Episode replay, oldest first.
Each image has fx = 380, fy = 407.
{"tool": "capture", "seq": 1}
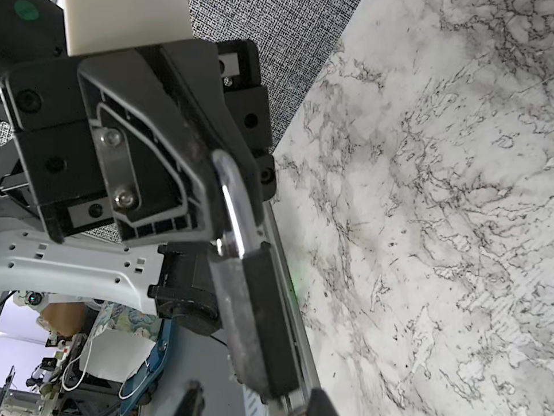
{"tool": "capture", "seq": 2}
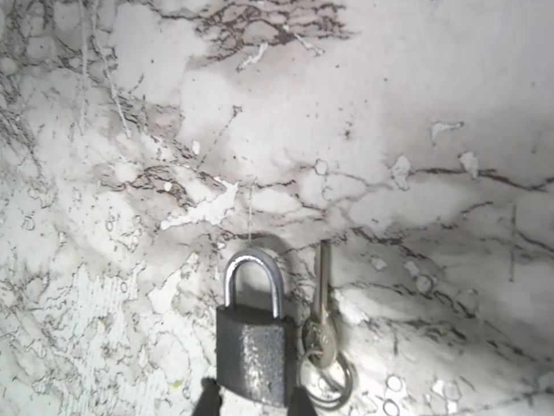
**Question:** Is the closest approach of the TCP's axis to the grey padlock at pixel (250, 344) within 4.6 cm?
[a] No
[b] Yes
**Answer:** b

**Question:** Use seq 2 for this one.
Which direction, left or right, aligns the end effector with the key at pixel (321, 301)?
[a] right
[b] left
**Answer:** a

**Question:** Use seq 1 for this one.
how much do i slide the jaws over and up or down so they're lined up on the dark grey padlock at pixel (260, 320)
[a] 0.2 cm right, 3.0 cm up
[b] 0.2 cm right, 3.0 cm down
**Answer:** a

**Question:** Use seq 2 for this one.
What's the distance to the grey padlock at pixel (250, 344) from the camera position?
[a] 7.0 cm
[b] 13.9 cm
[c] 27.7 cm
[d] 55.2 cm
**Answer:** b

